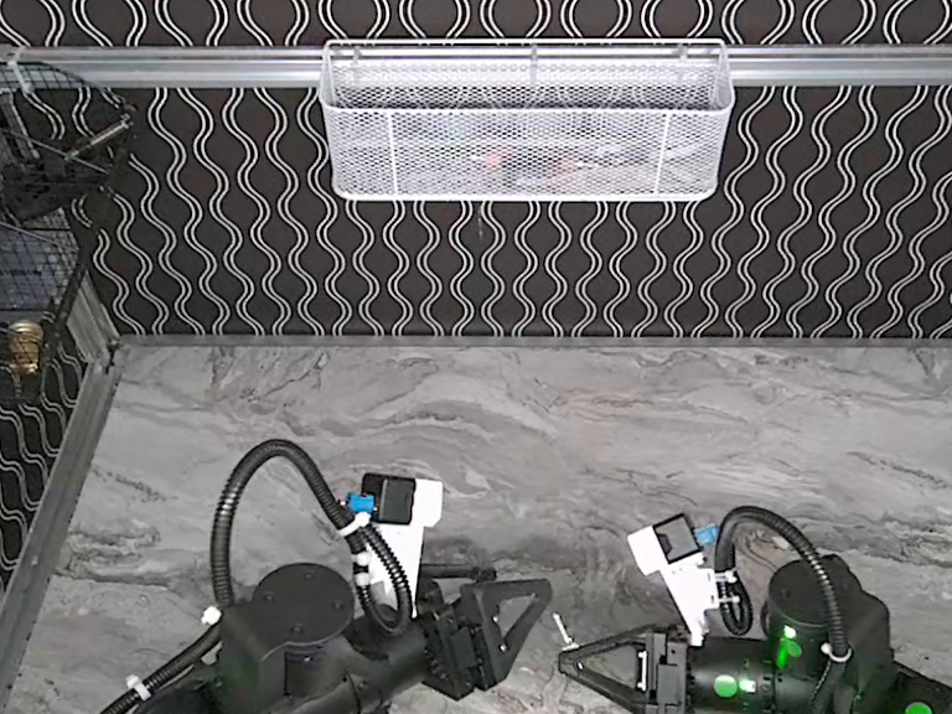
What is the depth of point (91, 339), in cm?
122.1
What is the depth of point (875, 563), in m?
1.020
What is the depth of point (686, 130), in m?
0.861
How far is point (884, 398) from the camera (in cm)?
117.3
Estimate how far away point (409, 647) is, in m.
0.594
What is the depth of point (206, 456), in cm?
111.3
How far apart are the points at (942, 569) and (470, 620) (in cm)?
65.4
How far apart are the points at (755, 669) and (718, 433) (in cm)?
54.1
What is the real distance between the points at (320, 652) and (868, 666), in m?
0.323
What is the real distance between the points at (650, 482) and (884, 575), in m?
0.273
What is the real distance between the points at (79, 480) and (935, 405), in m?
1.048
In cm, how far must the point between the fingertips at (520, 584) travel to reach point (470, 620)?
8.4
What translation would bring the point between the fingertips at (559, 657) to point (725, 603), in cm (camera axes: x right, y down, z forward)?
11.7, -4.7, -3.4
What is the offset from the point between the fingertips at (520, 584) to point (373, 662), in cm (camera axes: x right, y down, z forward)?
-9.4, 3.4, -9.8
